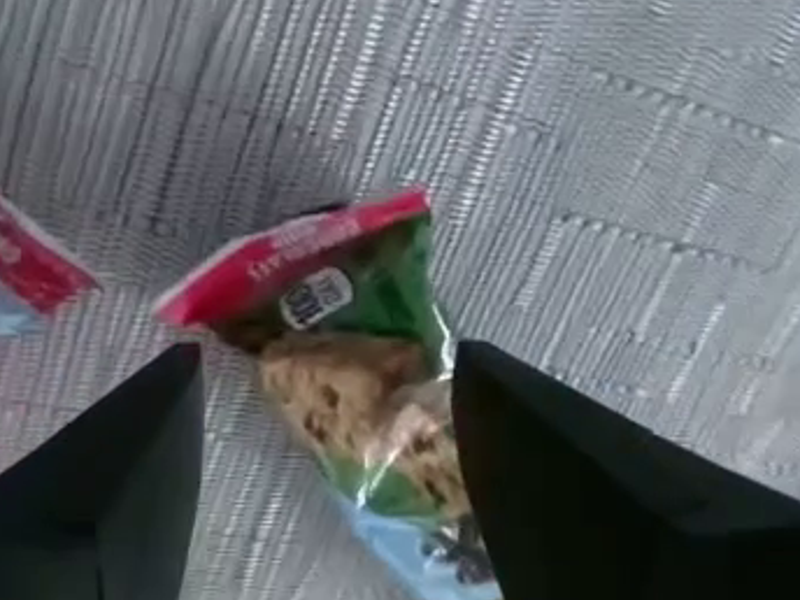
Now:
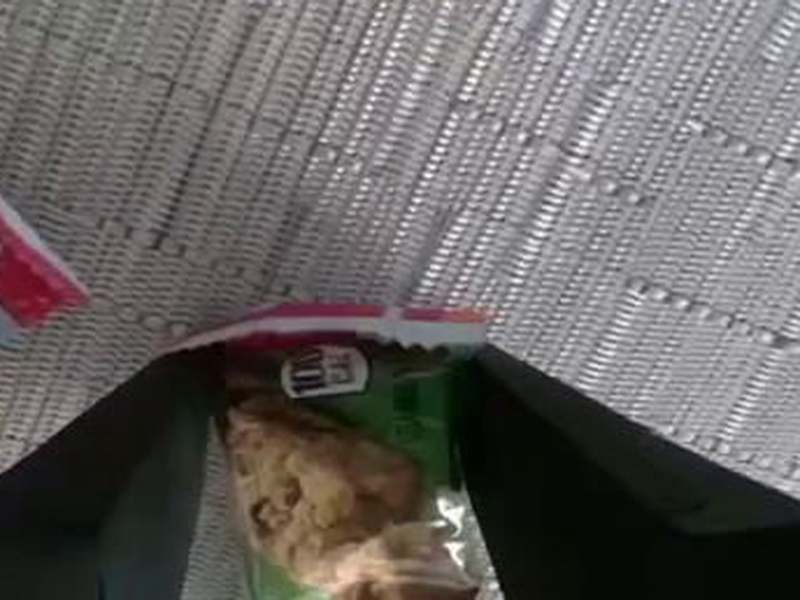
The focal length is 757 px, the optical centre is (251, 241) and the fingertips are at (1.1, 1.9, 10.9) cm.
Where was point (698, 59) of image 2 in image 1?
[599, 19]
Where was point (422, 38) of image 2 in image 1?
[364, 25]
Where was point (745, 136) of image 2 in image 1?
[642, 80]
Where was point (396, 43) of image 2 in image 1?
[342, 31]
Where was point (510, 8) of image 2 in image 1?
out of view
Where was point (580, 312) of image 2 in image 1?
[514, 243]
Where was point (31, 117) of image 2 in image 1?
[29, 129]
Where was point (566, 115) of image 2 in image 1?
[492, 78]
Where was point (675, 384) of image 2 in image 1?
[596, 292]
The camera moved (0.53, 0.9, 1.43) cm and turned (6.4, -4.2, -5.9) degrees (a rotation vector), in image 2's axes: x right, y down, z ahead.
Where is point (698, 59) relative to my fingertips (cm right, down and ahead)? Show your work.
In image 1: (599, 19)
Lens distortion: small
Corrected for the turn = (599, 19) rotated by (-6.4, 4.2, 5.9) degrees = (677, 141)
Shift in y = 141 - 59 = 82 px
Pixels from centre = 141 - 241 = -100 px
Depth = (focal length × move down - pixels from centre × move ahead) / shift = (757 × 0.9 - (-100) × 1.43) / 82 = (681.3 - (-143)) / 82 = 824.3 / 82 = 10.1 cm
Right of the camera = (x - centre x) × depth / focal length = (698 - 251) × 10.1 / 757 = 6.0 cm
Down from the camera = (y - centre y) × depth / focal length = (59 - 241) × 10.1 / 757 = -2.4 cm
Offset = (right, down, depth) - fingertips = (6.0, -2.4, 10.1) - (1.1, 1.9, 10.9) = (4.9, -4.3, -0.8) cm
Between the fingers? no
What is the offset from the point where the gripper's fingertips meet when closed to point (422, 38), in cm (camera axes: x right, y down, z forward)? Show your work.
In image 1: (364, 25)
Lens distortion: small
Corrected for the turn = (364, 25) rotated by (-6.4, 4.2, 5.9) degrees = (435, 127)
Shift in y = 127 - 38 = 89 px
Pixels from centre = 127 - 241 = -114 px
Depth = (focal length × move down - pixels from centre × move ahead) / shift = (757 × 0.9 - (-114) × 1.43) / 89 = (681.3 - (-163.02)) / 89 = 844.32 / 89 = 9.5 cm
Right of the camera = (x - centre x) × depth / focal length = (422 - 251) × 9.5 / 757 = 2.1 cm
Down from the camera = (y - centre y) × depth / focal length = (38 - 241) × 9.5 / 757 = -2.5 cm
Offset = (right, down, depth) - fingertips = (2.1, -2.5, 9.5) - (1.1, 1.9, 10.9) = (1.0, -4.4, -1.4) cm
Between the fingers? no
